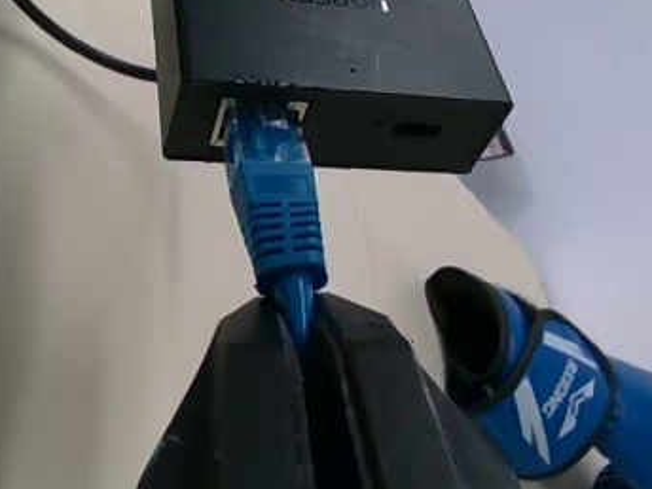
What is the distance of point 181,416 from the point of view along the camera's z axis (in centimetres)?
7.2

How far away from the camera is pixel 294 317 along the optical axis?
9.0cm

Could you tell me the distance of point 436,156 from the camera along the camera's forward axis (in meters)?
0.144

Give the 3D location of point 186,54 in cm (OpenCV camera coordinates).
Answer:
(-2.2, -3.0, 11.5)

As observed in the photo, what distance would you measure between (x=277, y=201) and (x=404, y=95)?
3.7cm

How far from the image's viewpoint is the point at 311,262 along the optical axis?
0.097 meters

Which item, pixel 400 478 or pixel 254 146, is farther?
pixel 254 146

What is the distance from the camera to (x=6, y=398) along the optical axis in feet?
0.614

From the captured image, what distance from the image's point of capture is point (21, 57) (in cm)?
26.8

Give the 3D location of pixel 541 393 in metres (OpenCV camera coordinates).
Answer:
(0.114, 0.080, 0.420)

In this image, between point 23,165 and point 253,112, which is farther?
point 23,165

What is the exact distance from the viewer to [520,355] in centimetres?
42.7

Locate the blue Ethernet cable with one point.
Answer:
(275,205)

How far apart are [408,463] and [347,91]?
0.074 m

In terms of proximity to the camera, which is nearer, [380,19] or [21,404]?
[380,19]

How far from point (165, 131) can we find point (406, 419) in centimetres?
7.1

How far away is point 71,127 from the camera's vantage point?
275 mm
